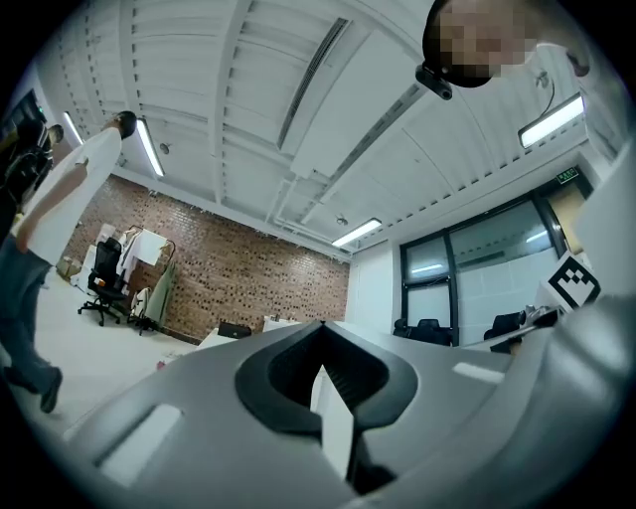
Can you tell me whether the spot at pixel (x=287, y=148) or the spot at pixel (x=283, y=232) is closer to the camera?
spot at pixel (x=287, y=148)

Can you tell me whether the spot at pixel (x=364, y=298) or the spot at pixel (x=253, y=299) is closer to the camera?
spot at pixel (x=253, y=299)

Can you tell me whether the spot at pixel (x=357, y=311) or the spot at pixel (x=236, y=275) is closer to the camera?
spot at pixel (x=236, y=275)

